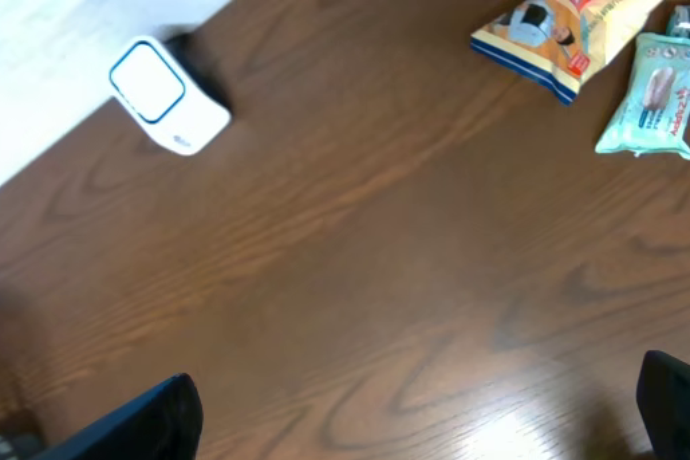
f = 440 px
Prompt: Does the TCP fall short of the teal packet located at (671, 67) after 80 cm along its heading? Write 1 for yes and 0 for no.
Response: 0

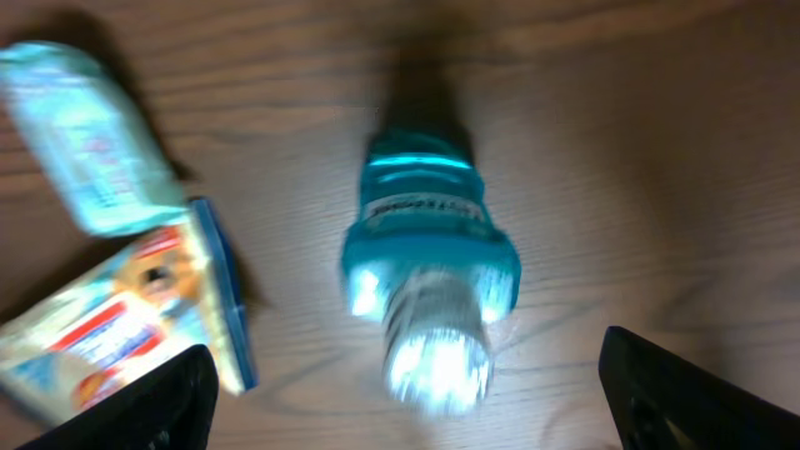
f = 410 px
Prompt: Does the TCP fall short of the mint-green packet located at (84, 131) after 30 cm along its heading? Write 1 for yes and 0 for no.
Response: 0

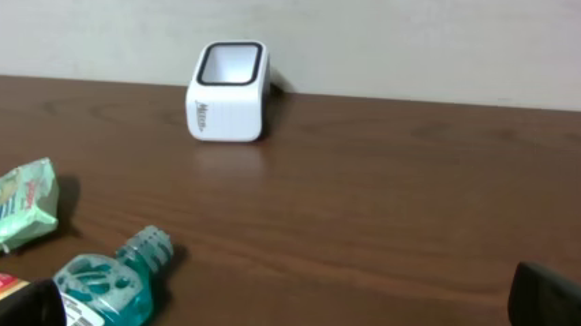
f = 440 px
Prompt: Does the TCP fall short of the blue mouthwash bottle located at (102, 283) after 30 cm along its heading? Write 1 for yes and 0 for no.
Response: 0

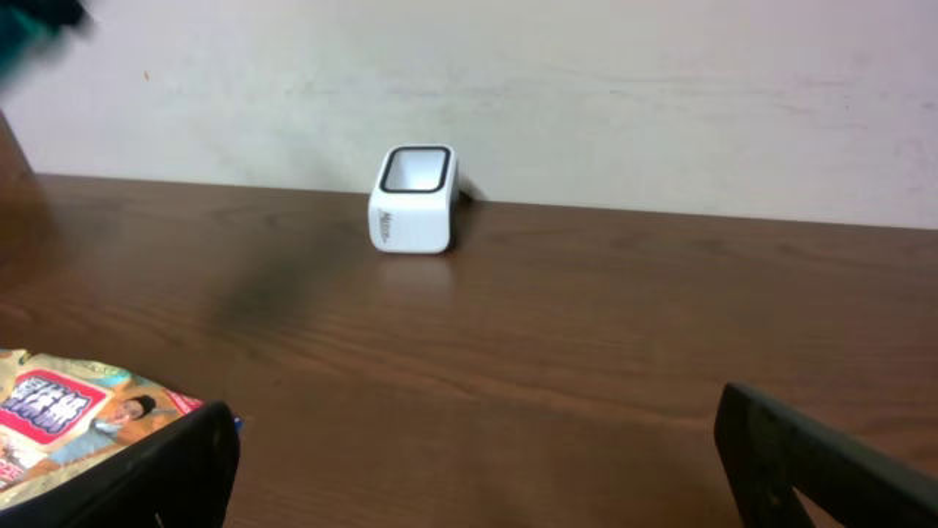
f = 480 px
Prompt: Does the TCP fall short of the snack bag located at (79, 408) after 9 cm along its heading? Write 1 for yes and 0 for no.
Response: 1

